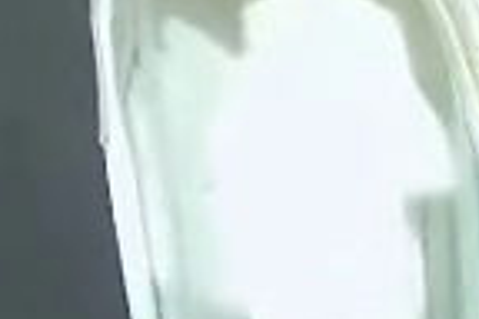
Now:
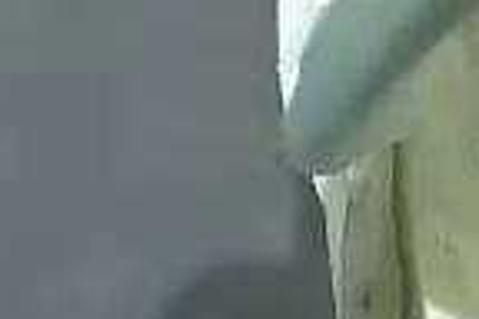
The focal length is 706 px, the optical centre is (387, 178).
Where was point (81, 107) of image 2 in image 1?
out of view
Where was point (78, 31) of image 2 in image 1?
out of view
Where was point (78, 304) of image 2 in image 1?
out of view
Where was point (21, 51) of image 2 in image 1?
out of view
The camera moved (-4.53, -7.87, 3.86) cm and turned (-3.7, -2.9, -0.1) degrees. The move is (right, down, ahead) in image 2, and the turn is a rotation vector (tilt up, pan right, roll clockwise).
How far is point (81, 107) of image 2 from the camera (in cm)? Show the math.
In image 1: out of view, so can't triangulate
Estimated depth ≈ 20.0 cm
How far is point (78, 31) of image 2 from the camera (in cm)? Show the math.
In image 1: out of view, so can't triangulate
Estimated depth ≈ 20.4 cm
